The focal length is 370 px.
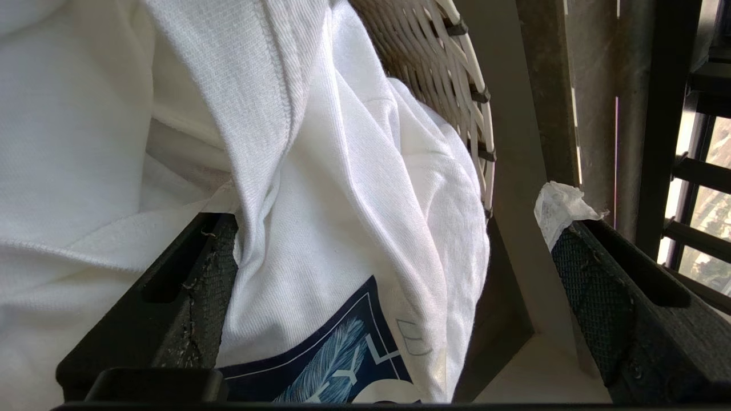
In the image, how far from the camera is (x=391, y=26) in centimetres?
20.7

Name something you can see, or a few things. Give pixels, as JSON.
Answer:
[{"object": "dark blue chest graphic", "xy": [347, 326]}]
